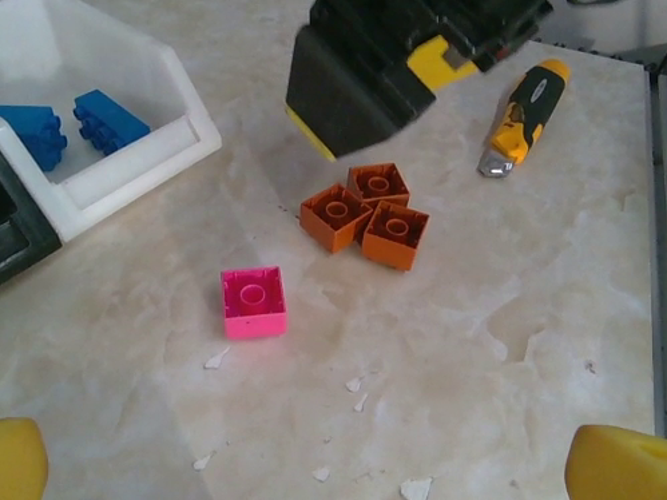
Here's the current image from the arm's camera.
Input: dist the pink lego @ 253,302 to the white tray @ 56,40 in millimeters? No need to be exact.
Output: Around 277 millimetres.
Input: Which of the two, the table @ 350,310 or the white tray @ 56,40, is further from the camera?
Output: The white tray is further.
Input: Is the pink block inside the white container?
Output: No, the pink block is outside the container, on the worn surface.
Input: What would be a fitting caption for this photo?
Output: Colorful toy bricks and a utility knife lie on a worn surface beneath a robot gripper.
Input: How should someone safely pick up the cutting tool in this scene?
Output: Hold it by its handle and keep fingers away from the blade end.
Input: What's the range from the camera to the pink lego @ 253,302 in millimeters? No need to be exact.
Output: Somewhere near 270 millimetres.
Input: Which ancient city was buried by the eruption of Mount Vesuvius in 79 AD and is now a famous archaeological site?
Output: Pompeii
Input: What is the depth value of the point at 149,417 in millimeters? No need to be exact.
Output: Looks like 246 millimetres.
